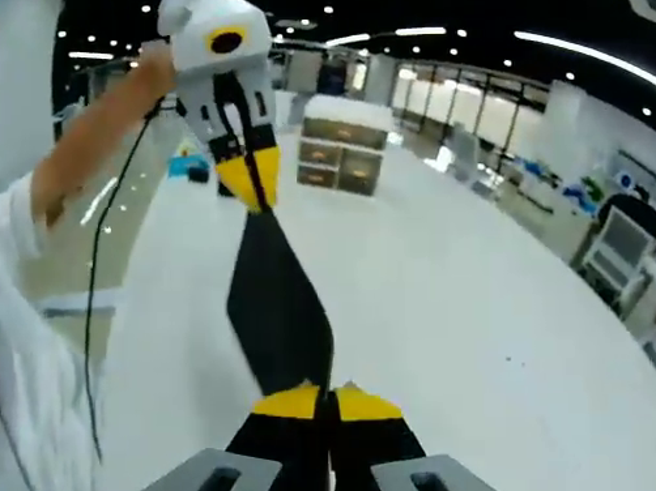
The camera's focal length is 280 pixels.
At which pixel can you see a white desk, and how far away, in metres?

[469, 367], 0.339 m

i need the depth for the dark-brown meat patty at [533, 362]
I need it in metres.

can't see any dark-brown meat patty

